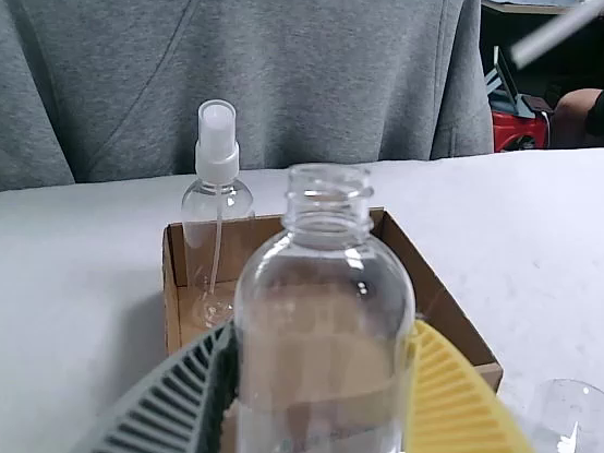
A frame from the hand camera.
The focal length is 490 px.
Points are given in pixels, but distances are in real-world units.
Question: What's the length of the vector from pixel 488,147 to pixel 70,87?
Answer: 17.1 in

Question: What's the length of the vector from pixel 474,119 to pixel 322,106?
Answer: 6.6 in

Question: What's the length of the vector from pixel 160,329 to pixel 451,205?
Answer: 12.2 in

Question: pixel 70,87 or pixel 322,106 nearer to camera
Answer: pixel 70,87

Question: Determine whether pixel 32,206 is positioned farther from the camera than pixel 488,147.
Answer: no

